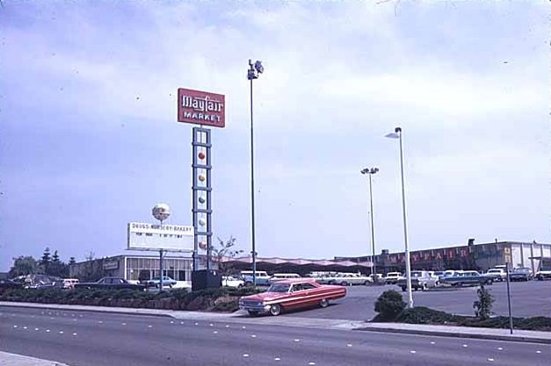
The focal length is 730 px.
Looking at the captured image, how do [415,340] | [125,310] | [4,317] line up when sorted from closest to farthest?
[415,340] → [4,317] → [125,310]

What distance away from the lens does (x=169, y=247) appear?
4803cm

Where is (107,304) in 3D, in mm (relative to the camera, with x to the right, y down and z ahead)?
(-9984, 7214, 43125)

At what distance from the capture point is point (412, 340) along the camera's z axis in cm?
1984

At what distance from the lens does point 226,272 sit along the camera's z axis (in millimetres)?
57281

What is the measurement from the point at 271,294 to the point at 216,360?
16930 mm

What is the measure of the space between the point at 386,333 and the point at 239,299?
1336cm

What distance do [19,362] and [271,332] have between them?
391 inches

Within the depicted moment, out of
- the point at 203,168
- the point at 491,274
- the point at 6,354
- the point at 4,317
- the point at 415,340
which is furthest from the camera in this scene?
the point at 491,274

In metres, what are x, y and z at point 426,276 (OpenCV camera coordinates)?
(11.87, 7.32, 56.94)

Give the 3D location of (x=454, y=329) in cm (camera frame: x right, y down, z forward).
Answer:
(552, 452, 2231)

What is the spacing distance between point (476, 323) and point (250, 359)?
10.5 m

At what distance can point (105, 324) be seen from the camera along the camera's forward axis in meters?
26.5

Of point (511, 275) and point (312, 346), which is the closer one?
point (312, 346)

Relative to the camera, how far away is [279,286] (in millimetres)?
32781

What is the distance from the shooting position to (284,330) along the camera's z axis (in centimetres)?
2377

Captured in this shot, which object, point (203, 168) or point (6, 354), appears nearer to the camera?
point (6, 354)

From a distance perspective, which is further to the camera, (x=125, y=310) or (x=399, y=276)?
(x=399, y=276)

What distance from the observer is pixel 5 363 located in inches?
546

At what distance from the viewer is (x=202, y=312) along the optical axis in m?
35.4

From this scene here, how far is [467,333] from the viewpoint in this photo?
21266mm

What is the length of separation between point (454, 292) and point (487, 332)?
2321 centimetres

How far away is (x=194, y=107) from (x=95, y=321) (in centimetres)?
2130
